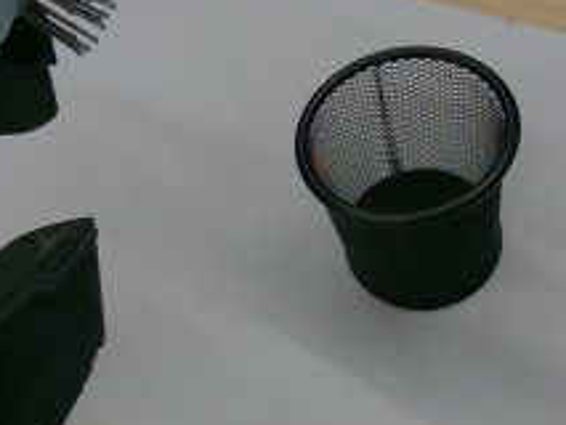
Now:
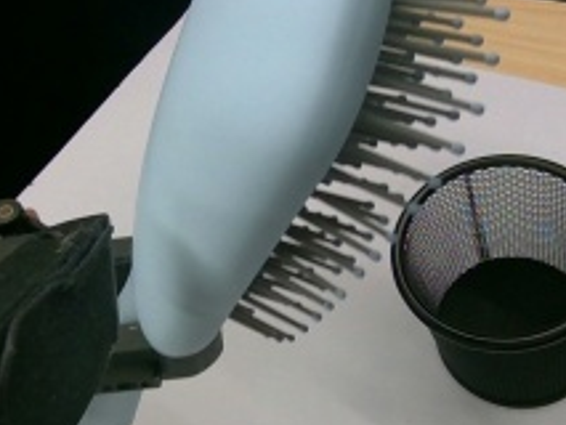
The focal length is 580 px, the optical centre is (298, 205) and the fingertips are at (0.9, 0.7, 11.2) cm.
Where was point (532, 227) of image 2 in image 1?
[443, 130]
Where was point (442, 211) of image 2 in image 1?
[350, 107]
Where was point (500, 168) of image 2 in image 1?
[414, 61]
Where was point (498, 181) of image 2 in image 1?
[410, 77]
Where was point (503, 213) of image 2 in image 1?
[414, 114]
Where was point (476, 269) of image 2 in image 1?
[388, 179]
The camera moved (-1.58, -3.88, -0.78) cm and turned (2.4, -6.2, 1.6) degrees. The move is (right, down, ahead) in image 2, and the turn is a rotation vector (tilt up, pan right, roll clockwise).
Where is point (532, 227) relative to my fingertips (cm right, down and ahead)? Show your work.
Same point in image 1: (443, 130)
Lens distortion: small
Corrected for the turn = (443, 130) rotated by (-2.4, 6.2, -1.6) degrees = (509, 147)
Disparity in y = 147 - 227 = -80 px
Pixels from centre = 147 - 205 = -58 px
Depth = (focal length * move down - pixels from centre * move ahead) / disparity = (580 * (-3.88) - (-58) * (-0.78)) / (-80) = (-2250.4 - 45.24) / (-80) = -2295.64 / (-80) = 28.7 cm
Right of the camera = (x - centre x) * depth / focal length = (532 - 298) * 28.7 / 580 = 11.6 cm
Down from the camera = (y - centre y) * depth / focal length = (227 - 205) * 28.7 / 580 = 1.1 cm
Offset = (right, down, depth) - fingertips = (11.6, 1.1, 28.7) - (0.9, 0.7, 11.2) = (10.7, 0.4, 17.5) cm
Would the fingertips close on that exact spot? no
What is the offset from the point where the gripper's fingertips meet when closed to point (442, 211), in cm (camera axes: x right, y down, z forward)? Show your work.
Same point in image 1: (350, 107)
Lens distortion: small
Corrected for the turn = (350, 107) rotated by (-2.4, 6.2, -1.6) degrees = (411, 128)
Disparity in y = 128 - 211 = -83 px
Pixels from centre = 128 - 205 = -77 px
Depth = (focal length * move down - pixels from centre * move ahead) / disparity = (580 * (-3.88) - (-77) * (-0.78)) / (-83) = (-2250.4 - 60.06) / (-83) = -2310.46 / (-83) = 27.8 cm
Right of the camera = (x - centre x) * depth / focal length = (442 - 298) * 27.8 / 580 = 6.9 cm
Down from the camera = (y - centre y) * depth / focal length = (211 - 205) * 27.8 / 580 = 0.3 cm
Offset = (right, down, depth) - fingertips = (6.9, 0.3, 27.8) - (0.9, 0.7, 11.2) = (6.0, -0.4, 16.6) cm
Would the fingertips close on that exact spot? no
